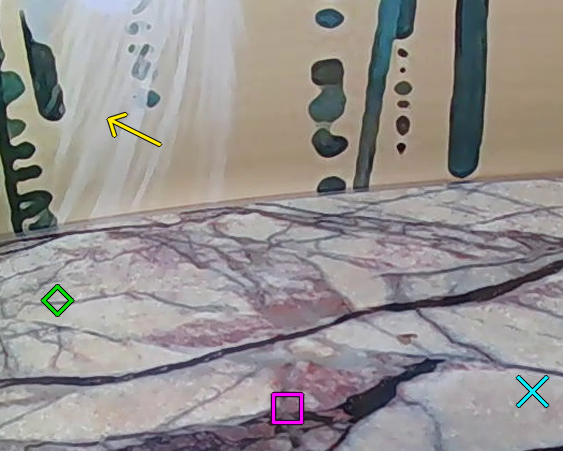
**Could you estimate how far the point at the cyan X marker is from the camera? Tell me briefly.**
26.8 cm or so.

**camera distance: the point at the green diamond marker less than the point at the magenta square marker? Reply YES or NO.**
NO

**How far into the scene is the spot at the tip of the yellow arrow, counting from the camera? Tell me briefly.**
About 43.0 cm from the camera.

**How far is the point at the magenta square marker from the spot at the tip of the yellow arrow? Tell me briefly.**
23.5 cm or so.

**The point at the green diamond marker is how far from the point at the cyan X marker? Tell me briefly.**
Best guess: 22.9 cm.

